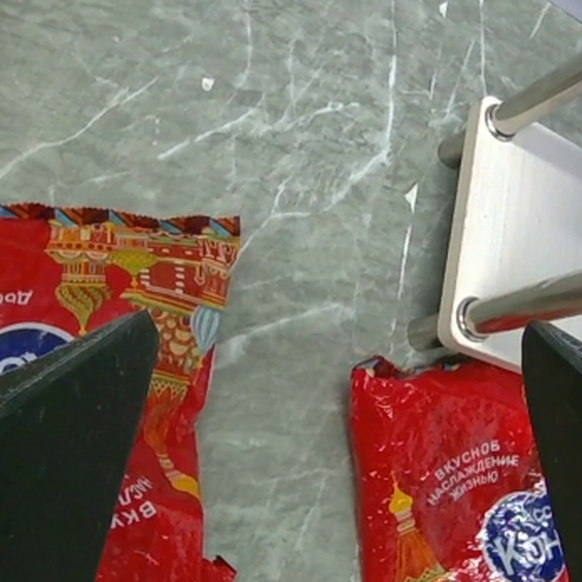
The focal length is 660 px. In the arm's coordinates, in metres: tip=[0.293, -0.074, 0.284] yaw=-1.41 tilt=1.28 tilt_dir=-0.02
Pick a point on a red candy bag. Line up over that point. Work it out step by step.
Red candy bag: pixel (462, 561)
Going straight down, the gripper lands at: (97, 420)
Error right in the image ~ 0.230 m
Error up in the image ~ -0.077 m
Image right, in the arm's axes = (cos(yaw), sin(yaw)) = (cos(-1.41), sin(-1.41)) = (0.160, -0.987)
Image up, in the arm's axes = (-sin(yaw), cos(yaw)) = (0.987, 0.160)
Move = error right * image right + error up * image up = 0.230 * (0.160, -0.987) + (-0.077) * (0.987, 0.160) = (-0.039, -0.239) m
New position = tip + move = (0.293, -0.074) + (-0.039, -0.239) = (0.254, -0.313) m
Distance to move = sqrt((-0.039)**2 + (-0.239)**2) = 0.242 m
Lined up before the move (within 0.02 m)? 0.242 >= 0.02, so no
